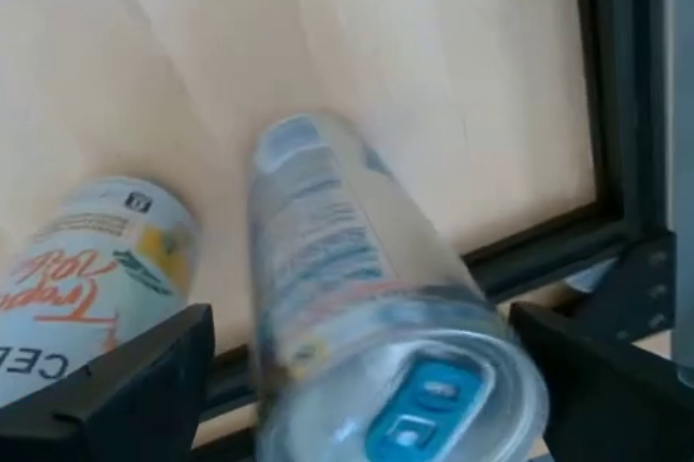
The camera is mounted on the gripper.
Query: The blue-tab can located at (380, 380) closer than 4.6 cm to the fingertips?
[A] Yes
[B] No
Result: A
